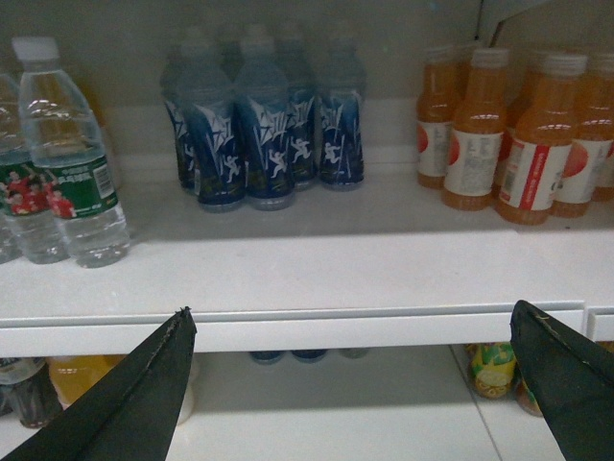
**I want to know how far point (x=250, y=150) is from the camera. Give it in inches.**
About 19.8 in.

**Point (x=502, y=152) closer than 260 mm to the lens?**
No.

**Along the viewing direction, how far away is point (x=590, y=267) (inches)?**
Around 16.4 in.

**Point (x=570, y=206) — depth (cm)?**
Maybe 50.1 cm.

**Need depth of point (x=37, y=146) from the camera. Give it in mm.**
About 354 mm.

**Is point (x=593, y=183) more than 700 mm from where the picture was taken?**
No.

